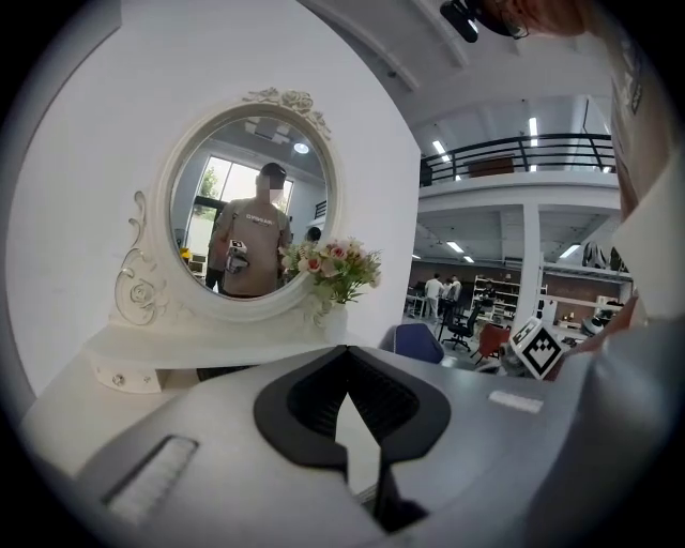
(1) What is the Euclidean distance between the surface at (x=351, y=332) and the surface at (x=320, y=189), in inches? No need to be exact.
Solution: 22 in
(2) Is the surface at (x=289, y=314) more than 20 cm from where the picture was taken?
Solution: Yes
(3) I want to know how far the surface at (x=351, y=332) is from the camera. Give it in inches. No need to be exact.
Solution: 26 in
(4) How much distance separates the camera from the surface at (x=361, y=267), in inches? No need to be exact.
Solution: 17 in
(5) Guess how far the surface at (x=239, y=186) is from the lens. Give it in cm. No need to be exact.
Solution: 35 cm
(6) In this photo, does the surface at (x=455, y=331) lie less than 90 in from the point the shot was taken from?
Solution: No
